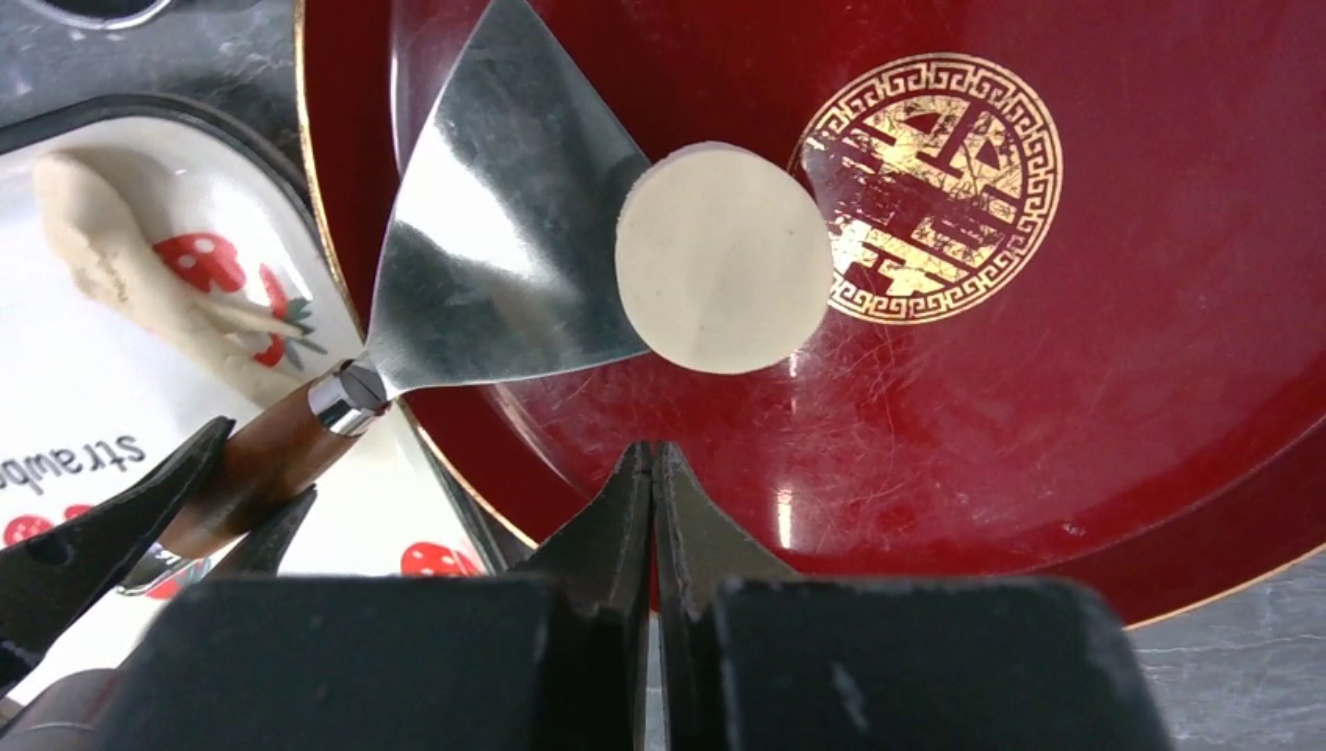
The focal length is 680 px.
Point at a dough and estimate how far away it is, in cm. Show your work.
Location: (724, 258)
Edges: (724, 144), (724, 373)
Size in the image = 373 − 144 = 229 px
Real size ≈ 5.1 cm
Distance = focal length × real size / size in the image = 680 × 5.1 / 229 = 15.1 cm
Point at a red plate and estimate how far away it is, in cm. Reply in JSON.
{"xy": [1042, 410], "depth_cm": 20.4}
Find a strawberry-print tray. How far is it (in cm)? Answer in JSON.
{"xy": [108, 398], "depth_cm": 23.8}
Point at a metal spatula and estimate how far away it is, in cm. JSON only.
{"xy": [494, 298], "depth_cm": 17.3}
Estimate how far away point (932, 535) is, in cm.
23.4
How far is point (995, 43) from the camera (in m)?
0.158
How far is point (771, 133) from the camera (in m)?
0.173
